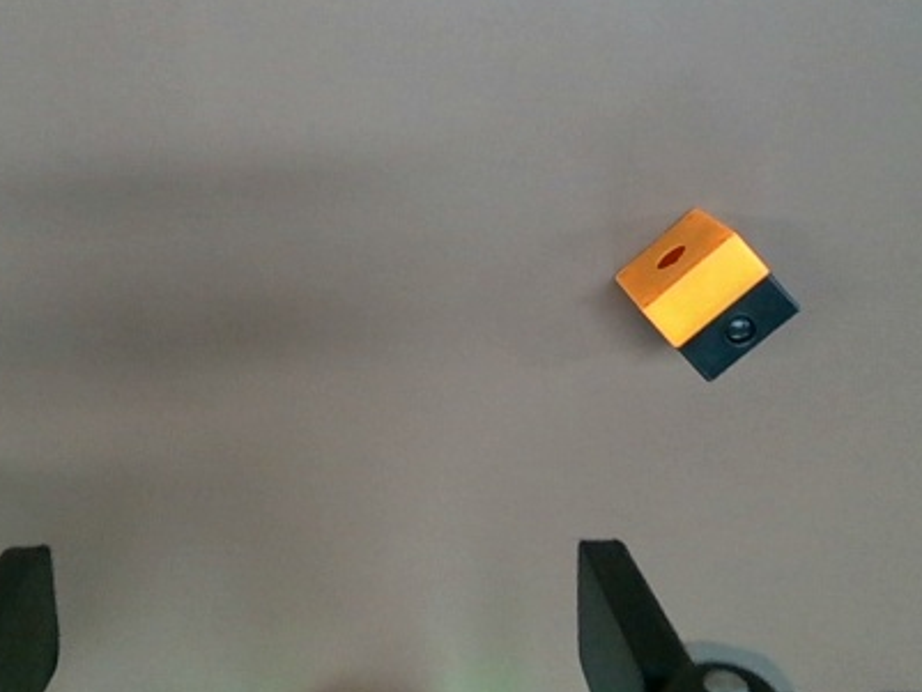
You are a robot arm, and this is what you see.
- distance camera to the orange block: 0.528 m
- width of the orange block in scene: 0.070 m
